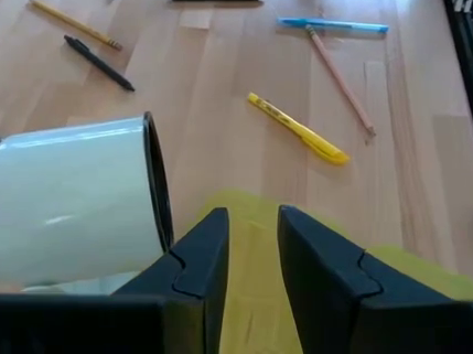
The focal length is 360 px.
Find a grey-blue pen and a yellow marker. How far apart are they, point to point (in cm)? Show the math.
Grey-blue pen: pixel (297, 22), depth ≈ 50.5 cm
Yellow marker: pixel (326, 150), depth ≈ 39.5 cm
Difference in the image plane ≈ 18.5 cm
Depth difference = 50.5 − 39.5 = 11.0 cm
Straight-line distance = √(difference in the image plane² + depth difference²) = √(18.5² + 11.0²) = 21.5 cm
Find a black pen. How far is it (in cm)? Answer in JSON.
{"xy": [76, 44], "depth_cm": 48.9}
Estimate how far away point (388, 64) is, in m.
0.47
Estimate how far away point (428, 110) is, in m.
0.43
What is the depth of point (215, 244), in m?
0.08
